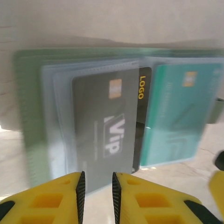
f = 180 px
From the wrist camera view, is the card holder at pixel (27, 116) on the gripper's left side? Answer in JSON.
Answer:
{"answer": true}
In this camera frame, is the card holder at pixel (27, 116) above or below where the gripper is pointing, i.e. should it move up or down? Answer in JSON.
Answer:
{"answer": "up"}
